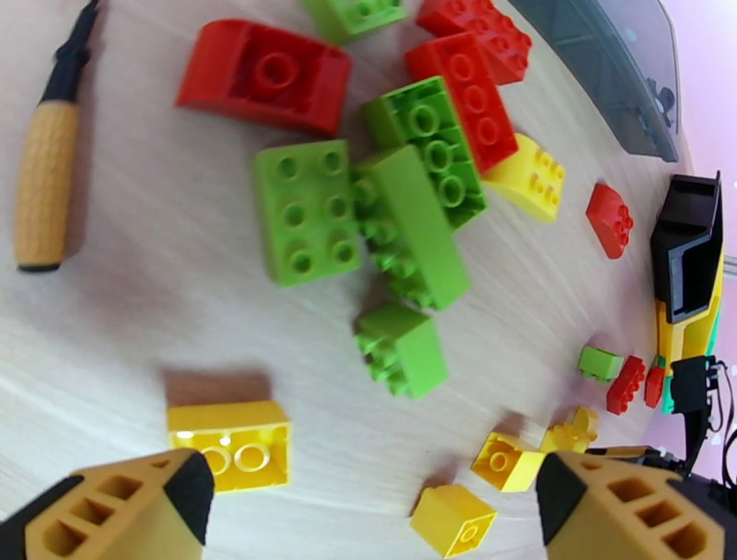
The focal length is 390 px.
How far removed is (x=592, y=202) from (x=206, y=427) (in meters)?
0.29

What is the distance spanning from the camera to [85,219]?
106 mm

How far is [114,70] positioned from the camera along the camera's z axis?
0.10m

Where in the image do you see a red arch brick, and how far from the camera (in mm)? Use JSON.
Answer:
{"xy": [265, 75], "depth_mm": 113}

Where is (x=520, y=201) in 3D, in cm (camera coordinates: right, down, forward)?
(8.2, -4.8, 19.9)

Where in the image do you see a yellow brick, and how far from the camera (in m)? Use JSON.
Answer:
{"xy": [230, 444], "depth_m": 0.129}

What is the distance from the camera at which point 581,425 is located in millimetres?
304

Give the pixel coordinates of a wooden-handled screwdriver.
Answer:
(46, 175)

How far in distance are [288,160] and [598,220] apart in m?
0.24

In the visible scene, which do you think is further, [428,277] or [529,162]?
[529,162]

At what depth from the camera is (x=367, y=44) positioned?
146mm

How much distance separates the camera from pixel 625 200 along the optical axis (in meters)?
0.29

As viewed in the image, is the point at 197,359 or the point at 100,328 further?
the point at 197,359

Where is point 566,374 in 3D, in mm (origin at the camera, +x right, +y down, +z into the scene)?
(159, 70, 281)

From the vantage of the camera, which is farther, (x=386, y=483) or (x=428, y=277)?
(x=386, y=483)

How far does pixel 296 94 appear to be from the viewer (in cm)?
11.9

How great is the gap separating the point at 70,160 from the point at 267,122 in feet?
0.24

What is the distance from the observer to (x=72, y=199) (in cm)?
10.1

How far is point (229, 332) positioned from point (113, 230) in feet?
0.20

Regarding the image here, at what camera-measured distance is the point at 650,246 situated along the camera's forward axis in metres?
0.35
